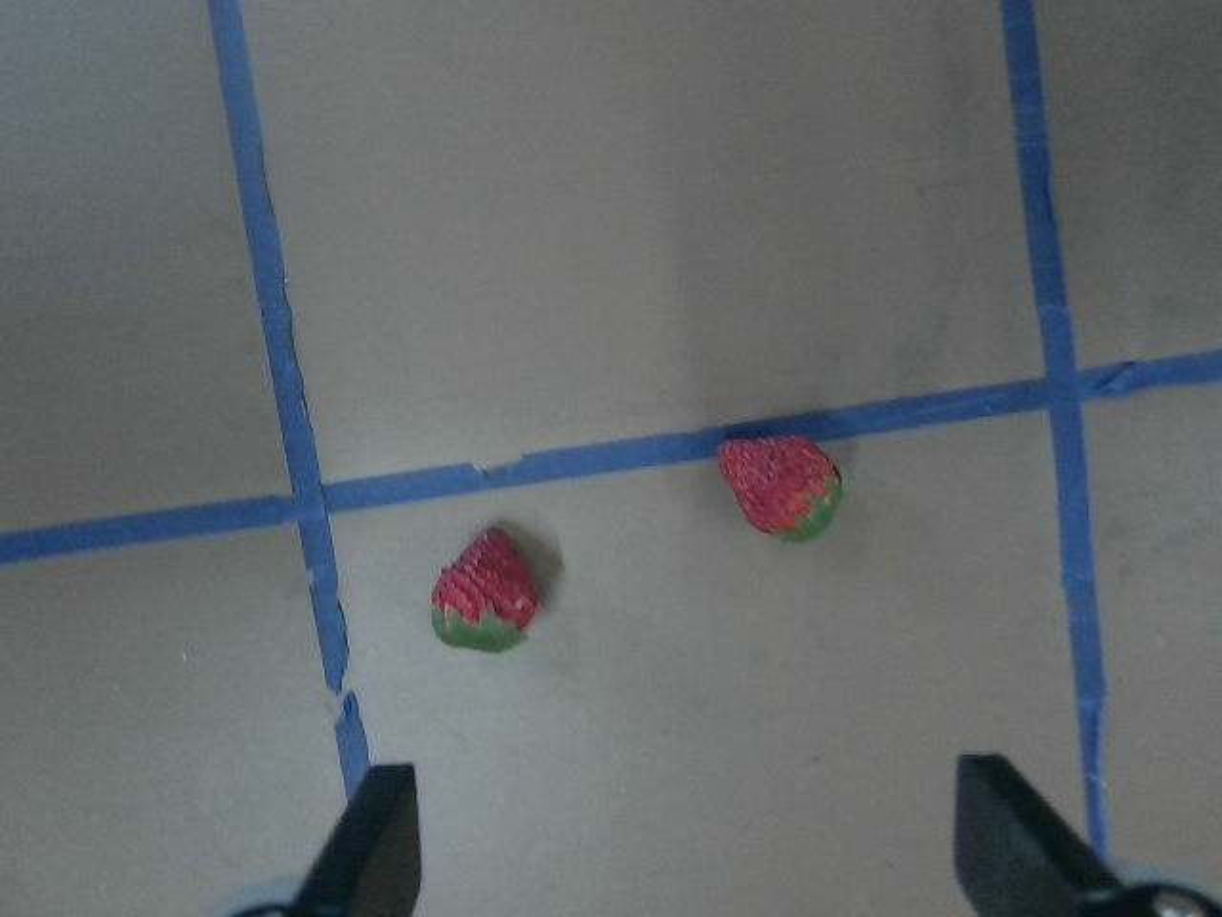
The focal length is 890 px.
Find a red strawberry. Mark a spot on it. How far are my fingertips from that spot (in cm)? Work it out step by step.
Where the fingertips would meet: pixel (681, 780), depth ~ 16.0 cm
Red strawberry: pixel (787, 486), depth ~ 25.7 cm
Ahead = object depth - fingertip depth = 25.7 - 16.0 = 9.7 cm
Right of the fingertips ~ 3.8 cm
Down from the fingertips ~ -5.1 cm
Total distance = sqrt(ahead**2 + right**2 + down**2) = sqrt(9.7**2 + 3.8**2 + (-5.1)**2) = 11.6 cm
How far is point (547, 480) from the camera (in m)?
0.285
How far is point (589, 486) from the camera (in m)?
0.286
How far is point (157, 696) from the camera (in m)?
0.293
